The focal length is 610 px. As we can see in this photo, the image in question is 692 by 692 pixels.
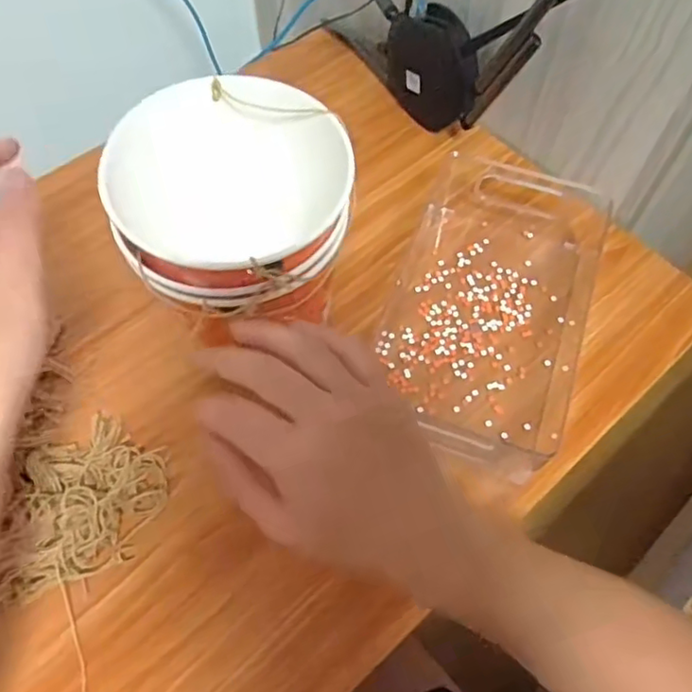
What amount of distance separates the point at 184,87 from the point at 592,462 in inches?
43.41

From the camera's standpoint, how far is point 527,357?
0.524 meters

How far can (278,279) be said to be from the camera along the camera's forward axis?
1.238ft

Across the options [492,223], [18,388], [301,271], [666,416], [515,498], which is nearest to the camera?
[18,388]

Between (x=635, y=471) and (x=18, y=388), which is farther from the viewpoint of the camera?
(x=635, y=471)

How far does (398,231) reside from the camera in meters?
0.577

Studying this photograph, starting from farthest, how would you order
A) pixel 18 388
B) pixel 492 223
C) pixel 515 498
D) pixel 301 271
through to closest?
pixel 492 223, pixel 515 498, pixel 301 271, pixel 18 388

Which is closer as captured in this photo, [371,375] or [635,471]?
[371,375]

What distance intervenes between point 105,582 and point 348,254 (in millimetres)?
337

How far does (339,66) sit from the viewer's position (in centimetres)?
69.5

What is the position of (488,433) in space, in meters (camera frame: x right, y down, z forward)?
(0.115, 0.071, 0.491)

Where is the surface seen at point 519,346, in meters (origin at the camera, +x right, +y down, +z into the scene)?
(0.152, 0.000, 0.529)

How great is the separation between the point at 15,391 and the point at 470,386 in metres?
0.342

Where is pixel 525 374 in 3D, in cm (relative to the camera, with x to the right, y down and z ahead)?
(15.2, 2.4, 51.4)

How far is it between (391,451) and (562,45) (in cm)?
43.2

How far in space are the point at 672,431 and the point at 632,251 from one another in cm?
73.8

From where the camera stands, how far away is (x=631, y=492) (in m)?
1.233

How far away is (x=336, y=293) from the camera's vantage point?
1.783 feet

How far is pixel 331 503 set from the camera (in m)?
0.282

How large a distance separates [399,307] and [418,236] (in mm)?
80

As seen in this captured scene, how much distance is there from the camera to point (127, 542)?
0.451 m

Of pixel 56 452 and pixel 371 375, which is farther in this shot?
pixel 56 452

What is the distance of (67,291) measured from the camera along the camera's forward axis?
556mm
